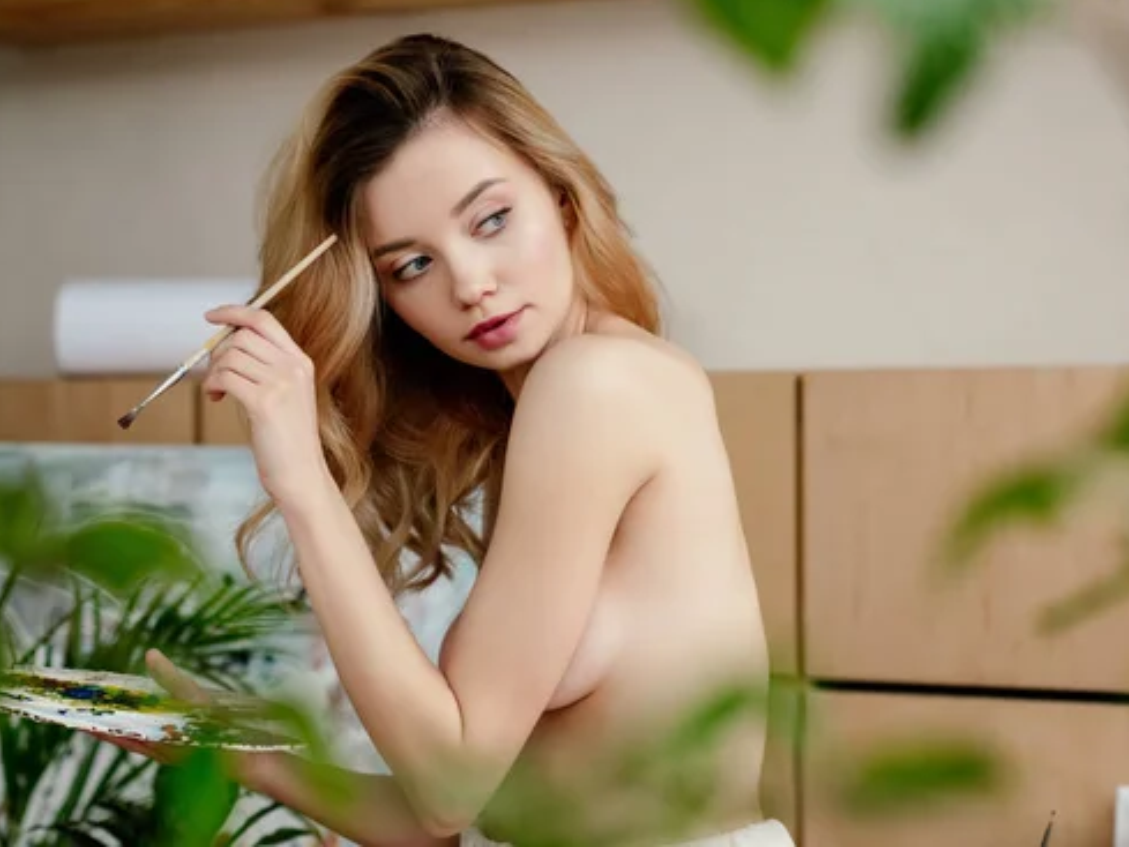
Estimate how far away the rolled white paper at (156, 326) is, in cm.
277.3
